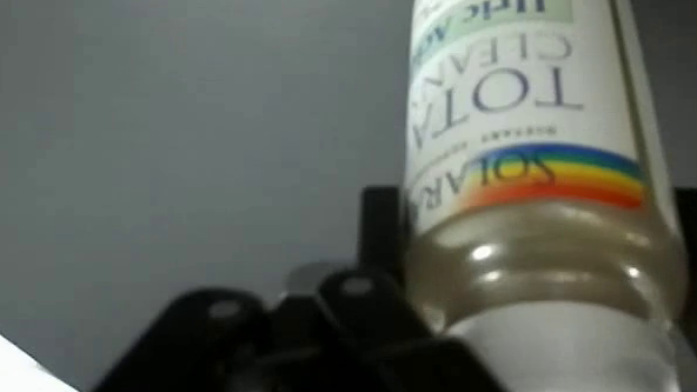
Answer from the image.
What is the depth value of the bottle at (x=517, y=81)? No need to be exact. 6 inches
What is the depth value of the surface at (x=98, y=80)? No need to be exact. 13 inches
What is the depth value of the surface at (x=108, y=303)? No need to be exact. 16 inches
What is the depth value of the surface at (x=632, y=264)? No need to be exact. 5 inches
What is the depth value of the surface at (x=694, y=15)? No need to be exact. 11 inches
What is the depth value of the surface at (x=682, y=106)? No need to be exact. 11 inches
